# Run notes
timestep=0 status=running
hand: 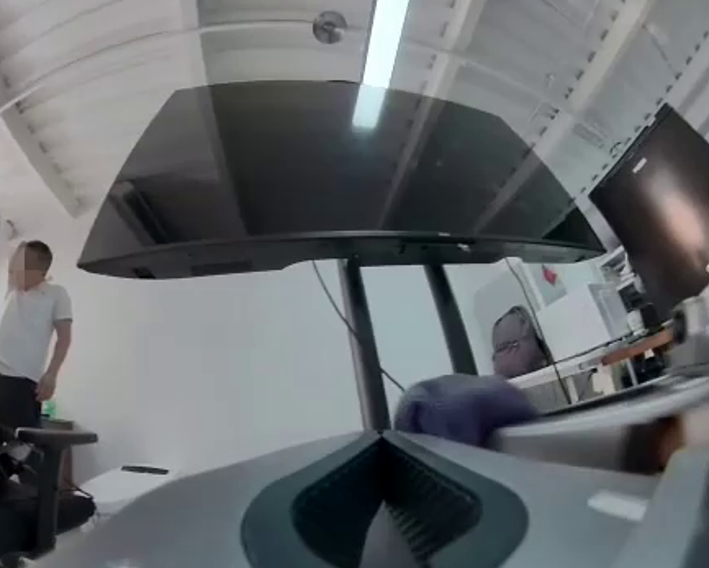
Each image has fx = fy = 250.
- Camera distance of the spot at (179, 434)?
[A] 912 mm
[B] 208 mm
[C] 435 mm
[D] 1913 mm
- A
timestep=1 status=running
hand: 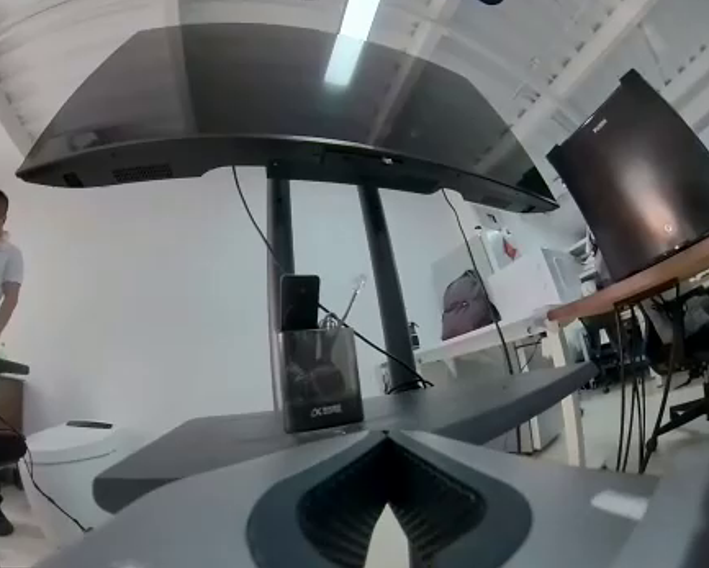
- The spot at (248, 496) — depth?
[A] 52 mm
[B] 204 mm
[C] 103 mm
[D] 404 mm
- A
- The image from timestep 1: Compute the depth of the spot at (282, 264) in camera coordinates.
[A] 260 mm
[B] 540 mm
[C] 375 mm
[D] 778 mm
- C
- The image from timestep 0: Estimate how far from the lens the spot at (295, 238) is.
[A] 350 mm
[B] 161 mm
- A
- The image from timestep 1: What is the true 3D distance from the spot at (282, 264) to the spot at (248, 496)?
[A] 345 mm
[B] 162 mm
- A
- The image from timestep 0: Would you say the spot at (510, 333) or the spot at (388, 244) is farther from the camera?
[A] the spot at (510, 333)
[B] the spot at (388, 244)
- A
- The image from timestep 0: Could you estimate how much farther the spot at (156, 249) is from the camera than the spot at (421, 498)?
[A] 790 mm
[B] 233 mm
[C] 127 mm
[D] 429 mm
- B
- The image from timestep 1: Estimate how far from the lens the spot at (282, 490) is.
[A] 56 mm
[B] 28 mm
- A
